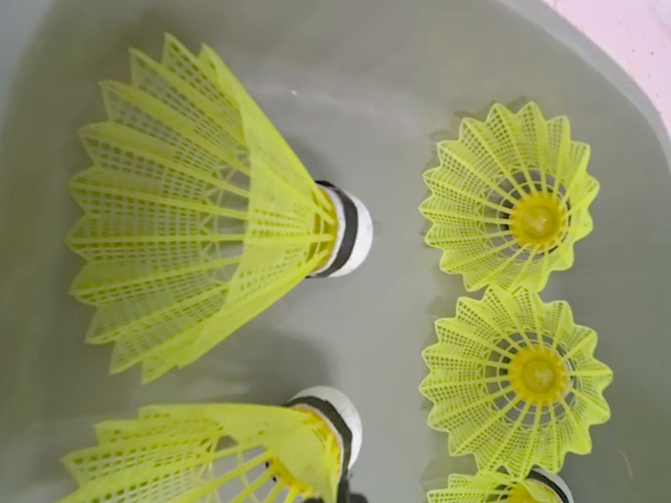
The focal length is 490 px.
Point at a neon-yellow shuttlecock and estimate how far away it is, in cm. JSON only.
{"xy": [514, 191], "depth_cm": 19.9}
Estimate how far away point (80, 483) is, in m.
0.119
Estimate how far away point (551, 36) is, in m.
0.144
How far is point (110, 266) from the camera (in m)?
0.122
